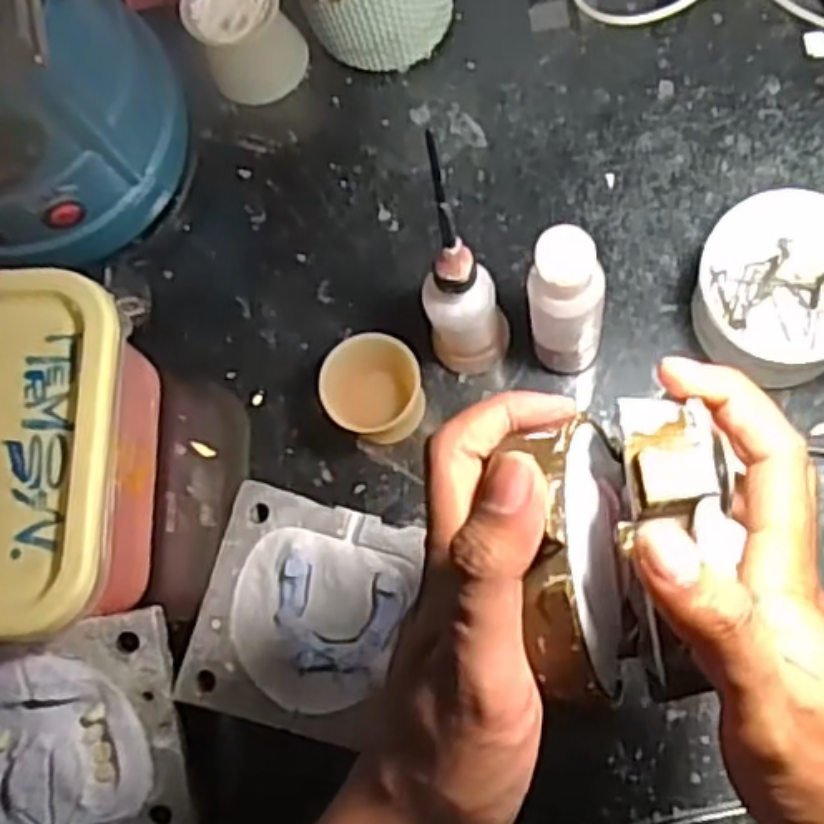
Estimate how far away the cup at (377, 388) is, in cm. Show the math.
Edges: (371, 332), (371, 443)
Real span: about 6.1 cm
Apparent span = 443 - 332 = 111 px
Focal length: about 950 px
Depth = focal length * real span / apparent span = 950 * 6.1 / 111 = 52.2 cm
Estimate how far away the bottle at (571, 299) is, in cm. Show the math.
Edges: (563, 223), (563, 374)
Real span: about 7.7 cm
Apparent span = 374 - 223 = 151 px
Depth = focal length * real span / apparent span = 950 * 7.7 / 151 = 48.4 cm
